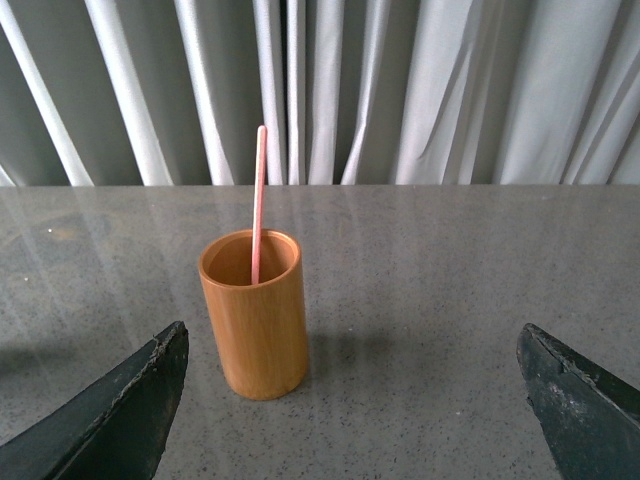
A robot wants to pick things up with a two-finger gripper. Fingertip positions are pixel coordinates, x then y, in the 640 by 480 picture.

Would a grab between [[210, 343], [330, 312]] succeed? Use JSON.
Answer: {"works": false, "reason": "slips"}

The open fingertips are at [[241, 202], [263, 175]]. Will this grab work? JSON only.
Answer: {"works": false, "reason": "finger_hits_object"}

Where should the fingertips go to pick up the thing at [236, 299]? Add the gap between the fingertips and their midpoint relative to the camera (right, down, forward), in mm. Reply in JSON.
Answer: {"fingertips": [[197, 291], [304, 264]], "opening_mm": 90, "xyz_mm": [-55, 28, 329]}

